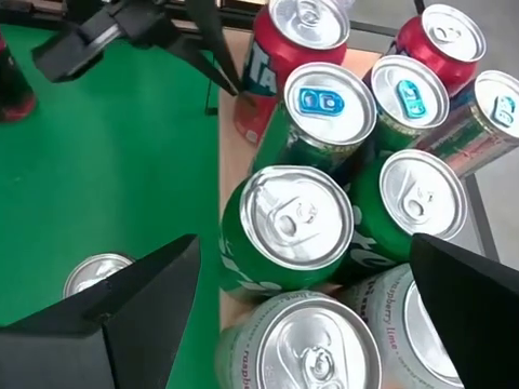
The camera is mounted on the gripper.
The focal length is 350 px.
Which side of the image has the red strawberry soda can near 439,38 in it, right or left?
right
In Hebrew reading order, which of the green can near 285,228 or the red strawberry soda can near 439,38 would be read first?
the red strawberry soda can
With +z pointing forward from the camera, does the green can near 285,228 have the greater z coordinate compared with the red strawberry soda can near 439,38?
no
